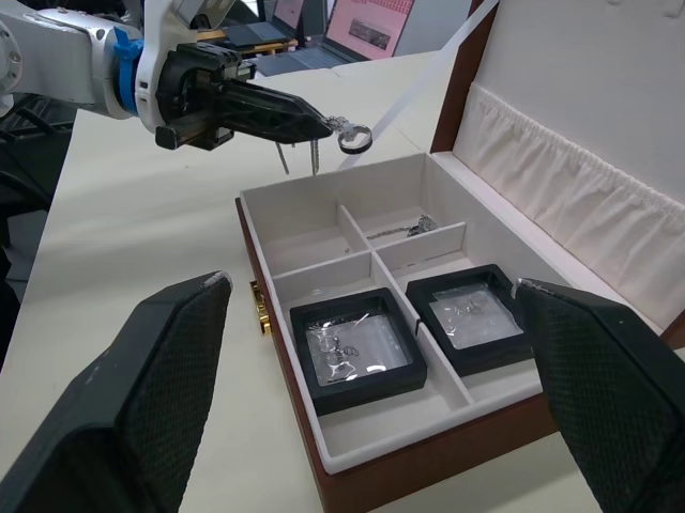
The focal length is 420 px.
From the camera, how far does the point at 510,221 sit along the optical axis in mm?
287

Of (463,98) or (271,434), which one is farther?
(463,98)

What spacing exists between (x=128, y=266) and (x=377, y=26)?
39.71 inches

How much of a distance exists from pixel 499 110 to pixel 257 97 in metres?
0.174

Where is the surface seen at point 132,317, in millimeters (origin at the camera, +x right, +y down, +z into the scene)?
(-36, 11, 72)

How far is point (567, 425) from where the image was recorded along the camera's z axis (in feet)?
0.270

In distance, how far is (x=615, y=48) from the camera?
0.222m

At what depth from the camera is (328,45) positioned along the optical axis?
48.14 inches

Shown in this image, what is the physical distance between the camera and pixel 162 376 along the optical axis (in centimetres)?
6.5

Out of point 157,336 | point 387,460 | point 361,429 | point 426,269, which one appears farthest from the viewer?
point 426,269

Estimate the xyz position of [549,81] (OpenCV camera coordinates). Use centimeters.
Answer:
(13.4, -11.2, 26.5)

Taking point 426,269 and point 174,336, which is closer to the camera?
point 174,336

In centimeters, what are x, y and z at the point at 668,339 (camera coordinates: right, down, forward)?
(15.8, 4.0, 19.8)

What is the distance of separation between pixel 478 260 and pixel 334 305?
117 mm

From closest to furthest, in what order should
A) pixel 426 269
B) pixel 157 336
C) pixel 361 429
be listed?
1. pixel 157 336
2. pixel 361 429
3. pixel 426 269

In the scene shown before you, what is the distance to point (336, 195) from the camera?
1.136 feet

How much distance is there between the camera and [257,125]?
27.2 cm

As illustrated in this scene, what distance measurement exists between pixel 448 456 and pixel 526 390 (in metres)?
0.047

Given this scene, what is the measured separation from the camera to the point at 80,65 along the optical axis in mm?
268

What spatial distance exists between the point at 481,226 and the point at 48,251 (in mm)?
372

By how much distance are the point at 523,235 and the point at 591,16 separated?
0.131m

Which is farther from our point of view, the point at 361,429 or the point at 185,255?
the point at 185,255

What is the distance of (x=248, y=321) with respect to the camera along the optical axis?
0.991 feet
